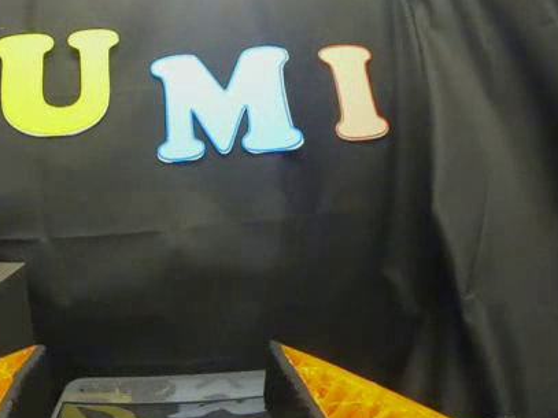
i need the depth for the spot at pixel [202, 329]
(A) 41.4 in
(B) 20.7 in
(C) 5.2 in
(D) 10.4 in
A

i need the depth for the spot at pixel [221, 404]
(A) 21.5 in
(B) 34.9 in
A

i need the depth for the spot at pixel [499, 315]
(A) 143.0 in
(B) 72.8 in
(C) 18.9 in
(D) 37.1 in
D

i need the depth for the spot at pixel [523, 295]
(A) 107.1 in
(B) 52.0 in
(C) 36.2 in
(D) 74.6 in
C

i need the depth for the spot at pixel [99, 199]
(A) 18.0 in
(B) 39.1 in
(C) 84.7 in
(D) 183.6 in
B

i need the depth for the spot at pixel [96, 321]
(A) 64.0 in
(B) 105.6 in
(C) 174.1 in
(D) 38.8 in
D

